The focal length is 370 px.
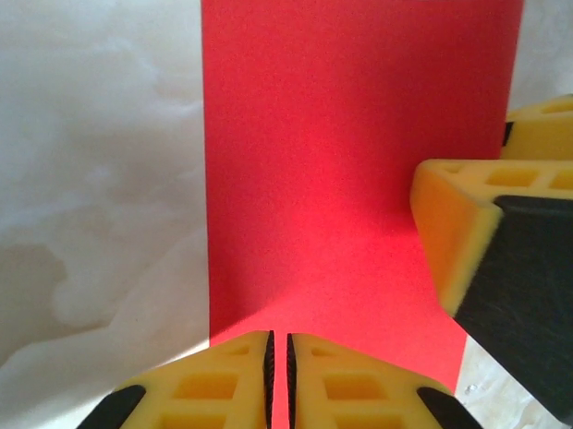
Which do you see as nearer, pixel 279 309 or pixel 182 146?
pixel 182 146

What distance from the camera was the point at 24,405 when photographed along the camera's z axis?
0.079 meters

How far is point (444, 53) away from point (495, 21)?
1.9cm

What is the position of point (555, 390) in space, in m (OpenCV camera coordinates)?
(0.060, 0.039, 0.081)

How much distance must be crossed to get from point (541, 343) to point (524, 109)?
8.5 cm

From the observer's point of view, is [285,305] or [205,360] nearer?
[205,360]

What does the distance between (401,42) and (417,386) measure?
88 mm

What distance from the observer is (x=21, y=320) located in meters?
0.074

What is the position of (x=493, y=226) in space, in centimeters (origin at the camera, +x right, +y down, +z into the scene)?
(4.3, 0.3, 7.6)

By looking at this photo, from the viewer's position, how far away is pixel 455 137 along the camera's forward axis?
118 mm

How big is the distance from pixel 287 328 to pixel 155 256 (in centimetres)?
4.8

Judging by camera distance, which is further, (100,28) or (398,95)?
(398,95)

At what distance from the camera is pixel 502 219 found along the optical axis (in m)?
0.074

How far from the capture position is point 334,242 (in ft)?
0.363

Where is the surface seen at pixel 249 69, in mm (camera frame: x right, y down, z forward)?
(-9, -34, 85)

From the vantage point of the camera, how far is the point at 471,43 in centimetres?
11.1

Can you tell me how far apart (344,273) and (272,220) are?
33 mm

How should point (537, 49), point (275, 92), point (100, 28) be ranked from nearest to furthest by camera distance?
point (100, 28) → point (275, 92) → point (537, 49)

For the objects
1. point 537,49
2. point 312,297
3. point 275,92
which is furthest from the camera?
point 537,49

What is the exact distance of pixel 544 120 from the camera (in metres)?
0.111

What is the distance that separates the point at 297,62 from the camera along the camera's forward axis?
0.090 meters

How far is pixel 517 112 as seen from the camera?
12.6cm

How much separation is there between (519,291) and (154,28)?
0.094m
